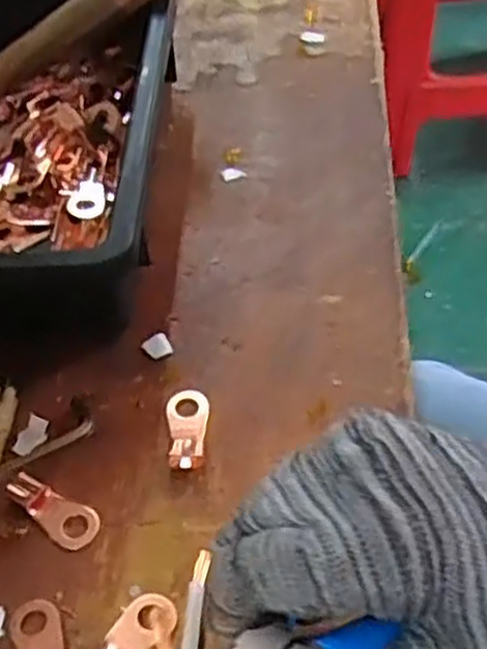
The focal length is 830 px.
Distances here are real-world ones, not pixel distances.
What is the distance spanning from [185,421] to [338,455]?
0.426ft

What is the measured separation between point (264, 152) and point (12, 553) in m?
0.26

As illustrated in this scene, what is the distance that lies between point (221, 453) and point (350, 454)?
12.0 cm

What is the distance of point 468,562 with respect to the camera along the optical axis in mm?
209

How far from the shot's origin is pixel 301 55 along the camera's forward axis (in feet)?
1.71

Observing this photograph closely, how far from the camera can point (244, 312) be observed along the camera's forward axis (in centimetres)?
39.5

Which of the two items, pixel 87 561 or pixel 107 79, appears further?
pixel 107 79

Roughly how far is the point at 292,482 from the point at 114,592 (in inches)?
4.31

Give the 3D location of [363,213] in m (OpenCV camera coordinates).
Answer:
(0.061, -0.056, 0.427)

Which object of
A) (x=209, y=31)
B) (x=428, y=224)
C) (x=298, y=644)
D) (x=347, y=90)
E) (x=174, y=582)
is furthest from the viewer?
(x=428, y=224)

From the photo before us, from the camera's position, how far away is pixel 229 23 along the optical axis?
55.5 centimetres

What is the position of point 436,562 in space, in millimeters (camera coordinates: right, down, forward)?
(49, 60, 205)

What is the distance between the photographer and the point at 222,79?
1.689 feet

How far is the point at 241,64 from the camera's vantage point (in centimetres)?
52.1

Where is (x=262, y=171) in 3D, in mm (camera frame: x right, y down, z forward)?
(10, -83, 459)

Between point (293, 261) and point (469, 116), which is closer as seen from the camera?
point (293, 261)

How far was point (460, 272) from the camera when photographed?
4.213 ft

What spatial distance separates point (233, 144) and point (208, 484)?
219mm

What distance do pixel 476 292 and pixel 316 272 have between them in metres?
0.91

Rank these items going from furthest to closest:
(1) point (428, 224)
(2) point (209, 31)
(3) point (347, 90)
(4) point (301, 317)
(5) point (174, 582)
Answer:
(1) point (428, 224) > (2) point (209, 31) > (3) point (347, 90) > (4) point (301, 317) > (5) point (174, 582)

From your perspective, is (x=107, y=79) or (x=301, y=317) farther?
(x=107, y=79)

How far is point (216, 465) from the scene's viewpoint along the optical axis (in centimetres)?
33.9

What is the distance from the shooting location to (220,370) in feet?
1.24
